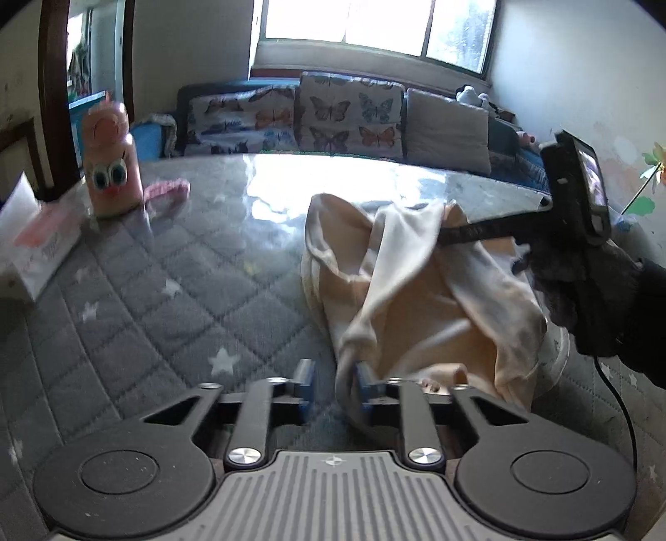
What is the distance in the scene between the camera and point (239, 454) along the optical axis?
2.38 inches

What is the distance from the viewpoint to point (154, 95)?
4.645 ft

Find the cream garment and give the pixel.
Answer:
(421,300)

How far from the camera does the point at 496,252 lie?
0.372 m

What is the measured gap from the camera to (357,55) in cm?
195.9

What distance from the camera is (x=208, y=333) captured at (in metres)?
0.228

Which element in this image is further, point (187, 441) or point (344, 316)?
point (344, 316)

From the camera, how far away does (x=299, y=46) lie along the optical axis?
72.70 inches

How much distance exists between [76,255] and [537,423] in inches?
16.82

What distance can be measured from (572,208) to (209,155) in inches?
60.69

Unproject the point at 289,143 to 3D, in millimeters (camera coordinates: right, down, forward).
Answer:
(-253, -801, 1511)

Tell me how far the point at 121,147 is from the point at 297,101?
1511 mm

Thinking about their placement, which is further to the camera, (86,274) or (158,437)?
(86,274)

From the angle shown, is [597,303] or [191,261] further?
[191,261]

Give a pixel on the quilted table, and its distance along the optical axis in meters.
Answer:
(167, 291), 0.253 meters

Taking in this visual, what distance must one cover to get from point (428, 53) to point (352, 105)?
144.3 centimetres

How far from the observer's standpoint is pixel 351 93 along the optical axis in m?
1.494

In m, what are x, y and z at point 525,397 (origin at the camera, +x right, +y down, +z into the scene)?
(0.140, 0.078, 0.189)

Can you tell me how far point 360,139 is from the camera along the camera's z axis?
1611 mm
